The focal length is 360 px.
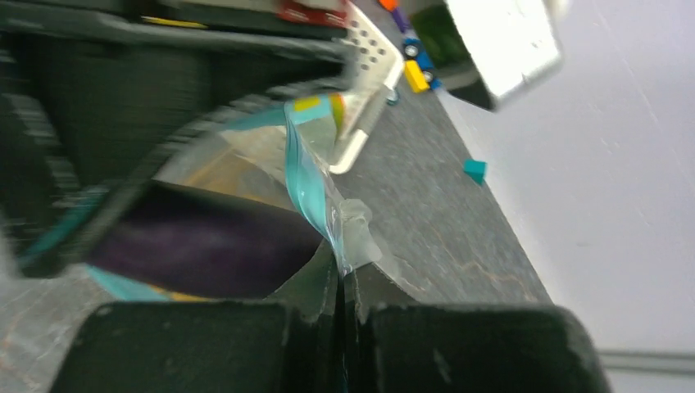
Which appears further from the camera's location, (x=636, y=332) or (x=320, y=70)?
(x=636, y=332)

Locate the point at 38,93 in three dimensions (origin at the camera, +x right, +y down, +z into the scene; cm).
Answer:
(-7.1, -2.4, 8.1)

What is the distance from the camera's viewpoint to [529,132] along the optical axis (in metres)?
0.558

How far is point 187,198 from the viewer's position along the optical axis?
12.2 centimetres

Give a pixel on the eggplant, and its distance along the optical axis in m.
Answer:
(197, 241), 0.114 m

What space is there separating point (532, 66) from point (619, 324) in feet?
2.233

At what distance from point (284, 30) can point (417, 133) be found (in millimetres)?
472

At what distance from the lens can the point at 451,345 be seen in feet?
0.103

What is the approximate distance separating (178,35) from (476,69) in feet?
0.242

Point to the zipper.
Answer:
[308,184]

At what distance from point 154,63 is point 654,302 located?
0.719 meters

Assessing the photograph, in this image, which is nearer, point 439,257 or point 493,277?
point 439,257

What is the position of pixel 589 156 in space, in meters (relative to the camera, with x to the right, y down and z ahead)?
(0.360, -0.061, 0.518)

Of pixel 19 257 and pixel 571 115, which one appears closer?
pixel 19 257

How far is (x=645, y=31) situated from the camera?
1.408 ft

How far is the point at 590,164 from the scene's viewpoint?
52.1cm

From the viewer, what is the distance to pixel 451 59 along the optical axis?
100 mm

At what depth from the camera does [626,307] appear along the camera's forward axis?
0.568 m

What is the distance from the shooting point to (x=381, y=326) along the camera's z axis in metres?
0.033
